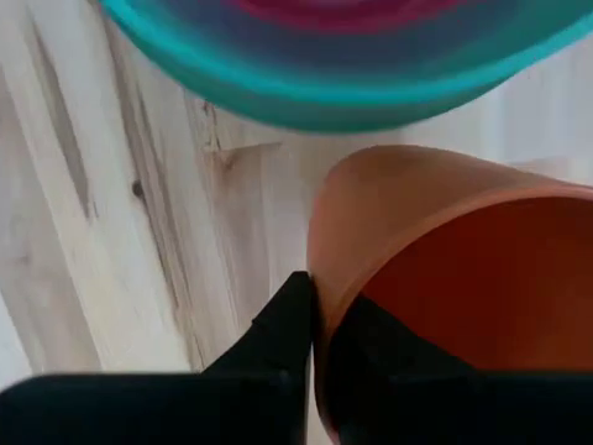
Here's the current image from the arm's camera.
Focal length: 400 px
The range from the camera to the orange cup @ x=477, y=272 is 14 cm.
The depth of point x=89, y=46 is 18 cm.
The extra depth of point x=403, y=132 over point x=386, y=219 is 10 cm.
